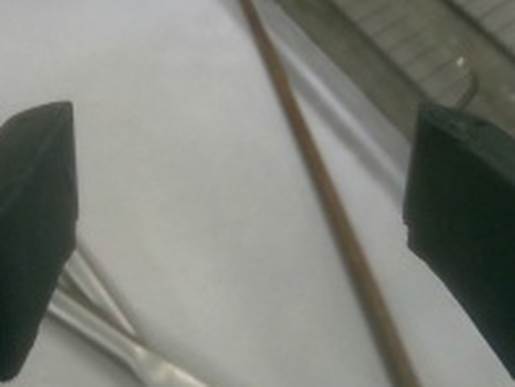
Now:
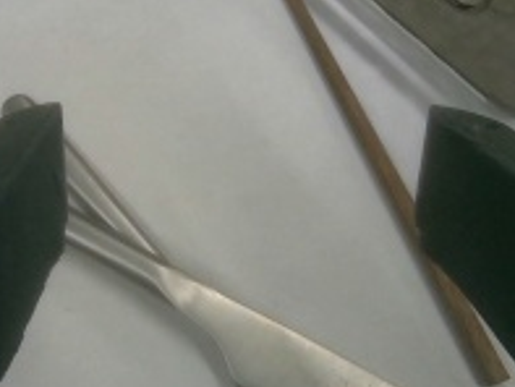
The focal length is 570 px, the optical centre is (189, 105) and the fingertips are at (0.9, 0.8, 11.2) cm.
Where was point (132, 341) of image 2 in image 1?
out of view
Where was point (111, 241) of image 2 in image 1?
[91, 319]
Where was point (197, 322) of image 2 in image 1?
out of view
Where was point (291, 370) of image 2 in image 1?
out of view
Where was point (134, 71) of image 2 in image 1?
[122, 140]
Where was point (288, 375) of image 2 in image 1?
out of view
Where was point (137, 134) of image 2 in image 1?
[122, 206]
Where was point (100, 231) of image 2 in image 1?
[82, 307]
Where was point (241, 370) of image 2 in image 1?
out of view
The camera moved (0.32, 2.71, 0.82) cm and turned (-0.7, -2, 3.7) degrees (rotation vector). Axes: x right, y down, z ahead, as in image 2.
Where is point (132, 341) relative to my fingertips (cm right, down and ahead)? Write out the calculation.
In image 1: out of view, so can't triangulate
Depth ≈ 18.2 cm
Right of the camera = (x − centre x) × depth / focal length = (132 − 189) × 18.2 / 570 = -1.8 cm
Down from the camera = (y − centre y) × depth / focal length = (341 − 105) × 18.2 / 570 = 7.5 cm
From the fingertips = (right, down, depth) − fingertips = (-1.8, 7.5, 18.2) − (0.9, 0.8, 11.2) = (-2.7, 6.7, 7.0) cm
Would the fingertips close on that exact spot? no
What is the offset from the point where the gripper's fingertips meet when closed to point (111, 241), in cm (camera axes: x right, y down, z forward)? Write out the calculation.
In image 1: (91, 319)
Lens distortion: small
Without the rotation = (91, 319) rotated by (0.7, 2, -3.7) degrees = (125, 315)
Shift in y = 315 − 241 = 74 px
Pixels from centre = 315 − 105 = 210 px
Depth = (focal length × move down − pixels from centre × move ahead) / shift = (570 × 2.71 − 210 × 0.82) / 74 = (1544.7 − 172.2) / 74 = 1372.5 / 74 = 18.5 cm
Right of the camera = (x − centre x) × depth / focal length = (111 − 189) × 18.5 / 570 = -2.5 cm
Down from the camera = (y − centre y) × depth / focal length = (241 − 105) × 18.5 / 570 = 4.4 cm
From the fingertips = (right, down, depth) − fingertips = (-2.5, 4.4, 18.5) − (0.9, 0.8, 11.2) = (-3.4, 3.6, 7.3) cm
Would the fingertips close on that exact spot? no
